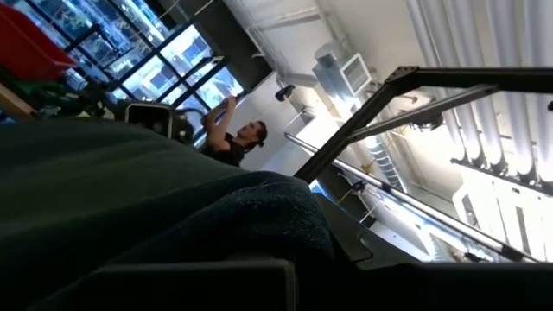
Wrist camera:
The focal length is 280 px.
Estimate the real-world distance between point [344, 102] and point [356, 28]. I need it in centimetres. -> About 70 cm, straight-line.
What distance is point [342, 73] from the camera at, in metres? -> Approximately 2.50 m.
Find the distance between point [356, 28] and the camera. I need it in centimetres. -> The depth is 242 cm.
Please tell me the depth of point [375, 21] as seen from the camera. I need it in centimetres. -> About 218 cm.
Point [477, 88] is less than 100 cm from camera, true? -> yes
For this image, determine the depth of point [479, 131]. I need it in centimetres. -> Roughly 189 cm from the viewpoint.
